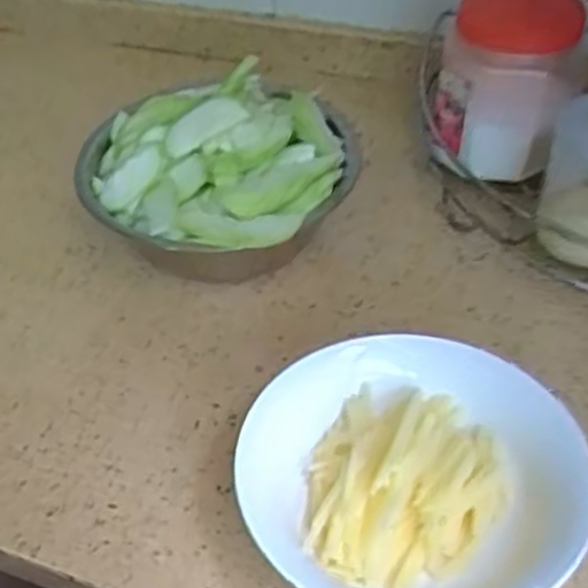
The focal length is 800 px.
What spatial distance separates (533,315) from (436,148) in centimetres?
16.3

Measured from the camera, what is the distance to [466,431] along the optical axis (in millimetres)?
481

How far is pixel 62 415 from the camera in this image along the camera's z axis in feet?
1.710

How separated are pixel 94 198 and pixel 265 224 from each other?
0.143m

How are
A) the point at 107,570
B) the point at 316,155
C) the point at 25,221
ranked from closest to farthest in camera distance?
the point at 107,570
the point at 316,155
the point at 25,221

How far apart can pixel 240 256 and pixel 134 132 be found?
0.391 feet

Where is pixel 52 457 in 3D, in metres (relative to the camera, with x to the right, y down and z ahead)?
(-0.156, 0.105, 0.499)

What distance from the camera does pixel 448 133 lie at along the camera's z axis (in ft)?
2.210

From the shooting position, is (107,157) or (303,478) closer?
(303,478)

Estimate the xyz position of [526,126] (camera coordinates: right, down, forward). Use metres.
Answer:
(0.172, -0.122, 0.641)

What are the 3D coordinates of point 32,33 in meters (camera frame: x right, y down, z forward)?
(-0.291, -0.286, 0.915)

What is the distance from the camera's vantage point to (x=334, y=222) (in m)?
0.667

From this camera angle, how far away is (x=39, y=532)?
45.9 cm

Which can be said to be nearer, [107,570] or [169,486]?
[107,570]

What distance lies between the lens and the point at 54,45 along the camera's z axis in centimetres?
90.5

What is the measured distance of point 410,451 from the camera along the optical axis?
1.475 feet

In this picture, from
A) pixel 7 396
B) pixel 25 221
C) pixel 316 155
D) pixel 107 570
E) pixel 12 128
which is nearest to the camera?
pixel 107 570

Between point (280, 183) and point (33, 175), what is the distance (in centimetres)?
26.6

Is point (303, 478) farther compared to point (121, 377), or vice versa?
point (121, 377)

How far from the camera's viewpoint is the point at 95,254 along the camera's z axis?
0.642m

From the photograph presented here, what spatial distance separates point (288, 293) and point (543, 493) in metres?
0.247

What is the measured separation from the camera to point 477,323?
23.23 inches

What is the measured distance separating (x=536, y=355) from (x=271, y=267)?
203 mm
